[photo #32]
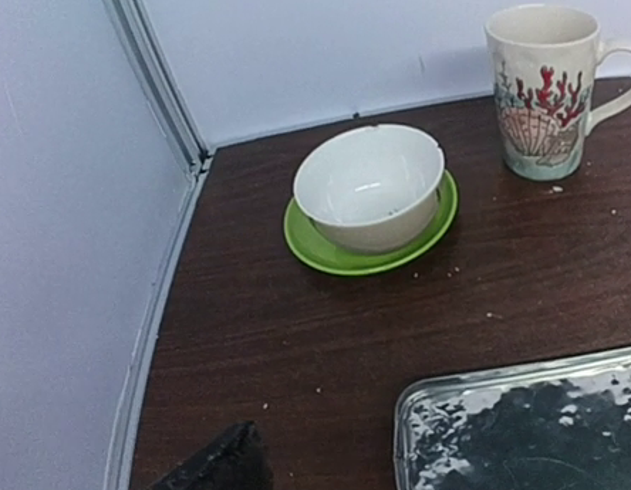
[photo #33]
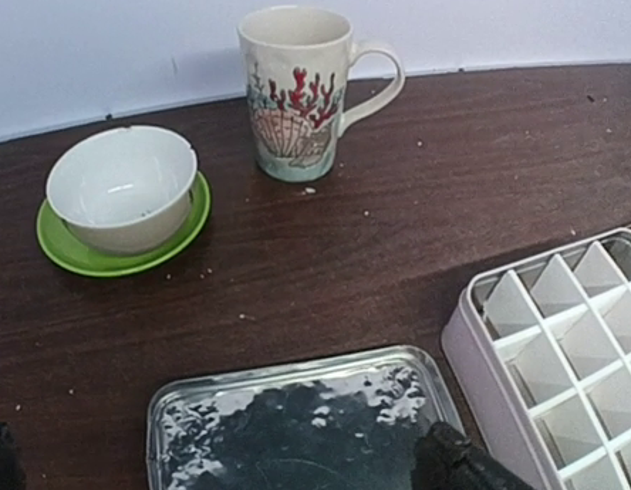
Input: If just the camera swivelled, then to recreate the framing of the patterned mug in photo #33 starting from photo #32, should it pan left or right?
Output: right
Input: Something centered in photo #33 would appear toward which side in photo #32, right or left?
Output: right
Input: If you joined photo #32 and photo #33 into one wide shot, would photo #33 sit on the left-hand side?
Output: no
